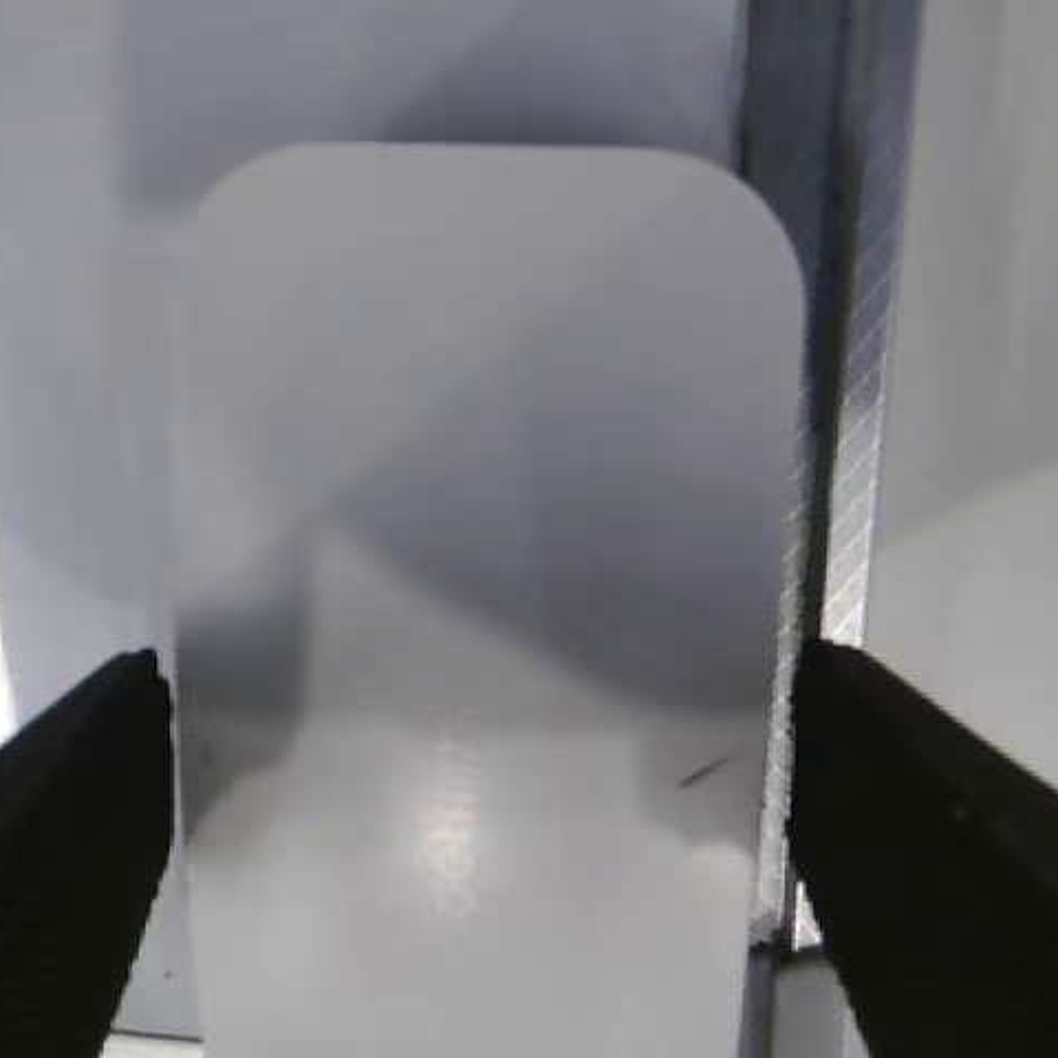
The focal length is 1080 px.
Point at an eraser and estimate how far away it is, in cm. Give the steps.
Position in the image: (494, 505)
Opposite edges: (179, 598), (785, 609)
Span in the image = √((785 - 179)² + (609 - 598)²) = 606 px
True span ≈ 6.1 cm
Depth = focal length · true span / span in the image = 1080 · 6.1 / 606 = 10.9 cm
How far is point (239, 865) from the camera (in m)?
0.119
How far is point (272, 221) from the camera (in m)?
0.106
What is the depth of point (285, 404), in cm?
10.8
